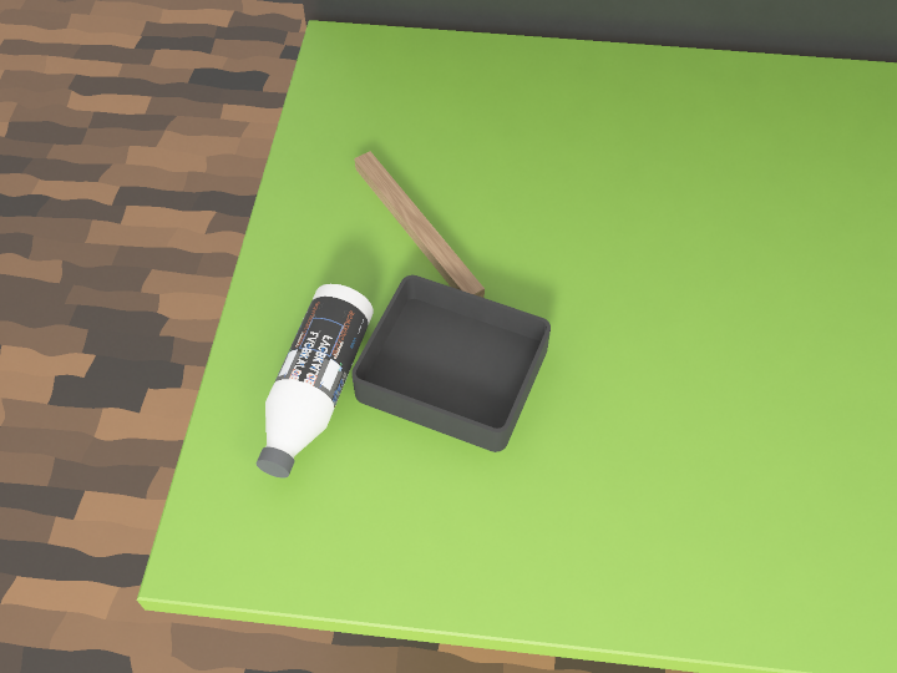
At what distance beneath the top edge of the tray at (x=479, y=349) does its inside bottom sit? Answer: 3.4 cm.
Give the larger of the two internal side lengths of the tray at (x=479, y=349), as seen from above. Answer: 14.3 cm.
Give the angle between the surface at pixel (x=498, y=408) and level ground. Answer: 0 deg.
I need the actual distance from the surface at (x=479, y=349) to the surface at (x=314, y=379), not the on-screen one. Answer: 16.8 cm.
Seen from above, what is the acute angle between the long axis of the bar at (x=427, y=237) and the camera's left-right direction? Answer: 57 deg.
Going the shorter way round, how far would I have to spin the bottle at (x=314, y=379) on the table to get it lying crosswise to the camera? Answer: 74 deg.
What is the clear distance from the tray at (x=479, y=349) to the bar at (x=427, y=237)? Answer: 0.9 cm.
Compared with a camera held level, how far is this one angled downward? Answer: 56 deg.
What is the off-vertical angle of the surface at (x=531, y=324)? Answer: 1 deg.
